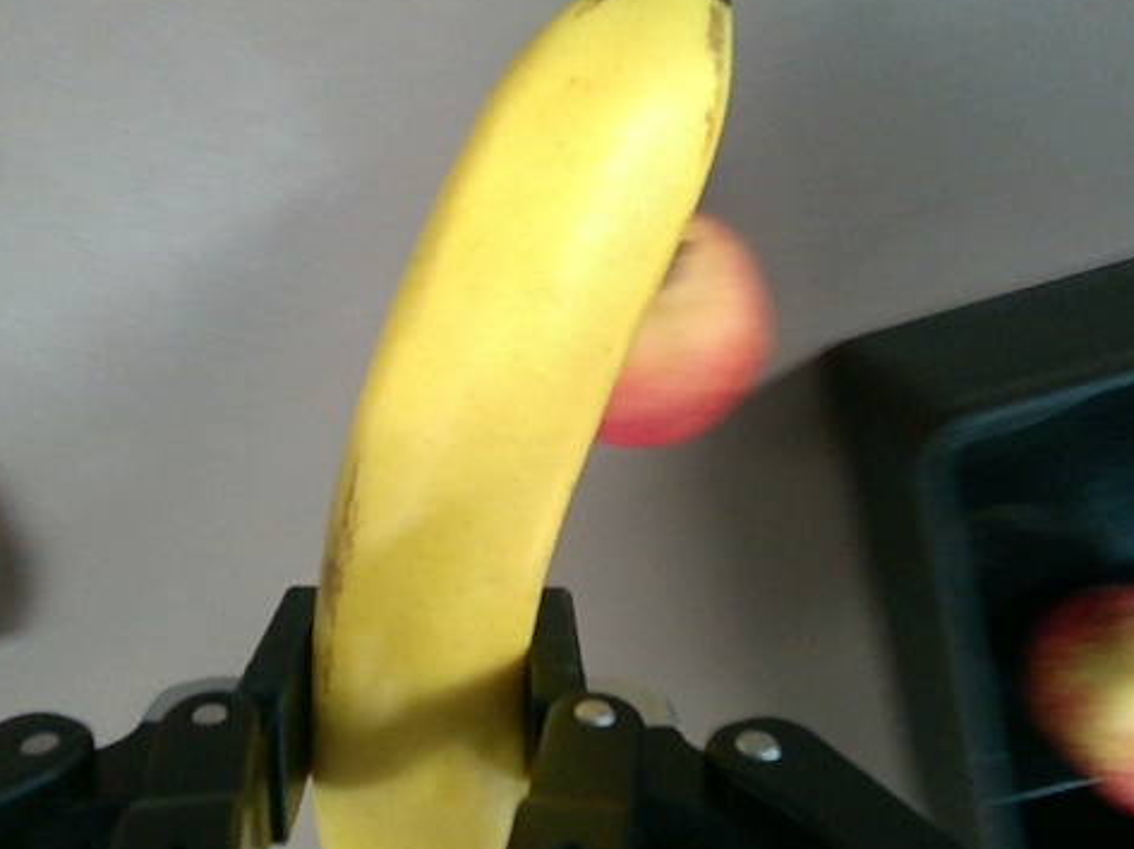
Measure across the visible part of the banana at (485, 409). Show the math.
Physical size ≈ 3.4 cm
Endpoints: (367, 374), (590, 440)
Apparent size = √((590 - 367)² + (440 - 374)²) = 233 px
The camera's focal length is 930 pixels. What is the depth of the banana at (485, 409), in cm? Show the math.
Depth = focal length · physical size / apparent size = 930 · 3.4 / 233 = 13.6 cm
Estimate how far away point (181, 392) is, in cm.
34.8
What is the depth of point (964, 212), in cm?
33.4
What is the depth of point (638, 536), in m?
0.365
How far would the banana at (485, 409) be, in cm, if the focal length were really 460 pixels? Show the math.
Depth = focal length · physical size / apparent size = 460 · 3.4 / 233 = 6.7 cm
